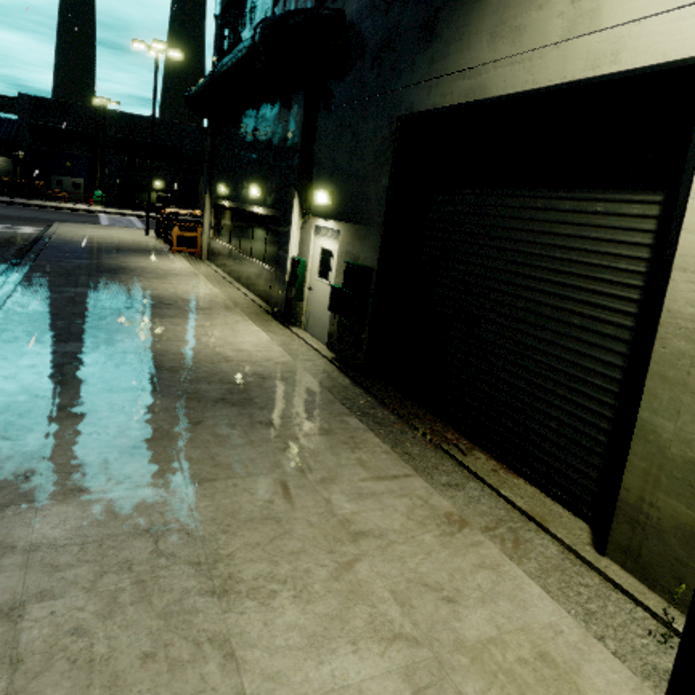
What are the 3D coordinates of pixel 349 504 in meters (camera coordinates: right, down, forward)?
(0.02, 1.52, 5.26)

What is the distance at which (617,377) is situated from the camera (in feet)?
17.2

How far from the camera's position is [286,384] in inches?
327

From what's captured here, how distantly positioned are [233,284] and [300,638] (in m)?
14.5

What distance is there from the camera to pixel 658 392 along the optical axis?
4.55 m

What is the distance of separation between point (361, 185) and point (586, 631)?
299 inches

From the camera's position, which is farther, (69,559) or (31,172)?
(31,172)

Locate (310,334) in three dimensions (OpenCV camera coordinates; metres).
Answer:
(-0.85, -0.35, 11.83)

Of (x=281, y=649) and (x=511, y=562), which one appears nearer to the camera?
(x=281, y=649)

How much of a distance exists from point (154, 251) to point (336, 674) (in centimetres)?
2145

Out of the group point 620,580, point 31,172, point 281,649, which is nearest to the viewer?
point 281,649

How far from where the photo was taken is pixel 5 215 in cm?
3172

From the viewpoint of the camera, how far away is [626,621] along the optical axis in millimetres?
4415

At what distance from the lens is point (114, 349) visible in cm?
890

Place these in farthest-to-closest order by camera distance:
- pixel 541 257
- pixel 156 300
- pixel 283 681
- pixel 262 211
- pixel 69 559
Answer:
pixel 262 211, pixel 156 300, pixel 541 257, pixel 69 559, pixel 283 681

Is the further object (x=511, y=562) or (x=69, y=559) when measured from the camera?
(x=511, y=562)

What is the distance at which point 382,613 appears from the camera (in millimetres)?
3961

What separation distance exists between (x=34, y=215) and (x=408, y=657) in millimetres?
39050

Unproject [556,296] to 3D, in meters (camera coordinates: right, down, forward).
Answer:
(2.40, -0.62, 5.87)

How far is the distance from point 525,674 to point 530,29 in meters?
6.28

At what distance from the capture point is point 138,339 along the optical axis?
9.61 meters

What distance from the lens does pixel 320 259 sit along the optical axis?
11.4 m

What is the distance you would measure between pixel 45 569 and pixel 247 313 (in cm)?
980
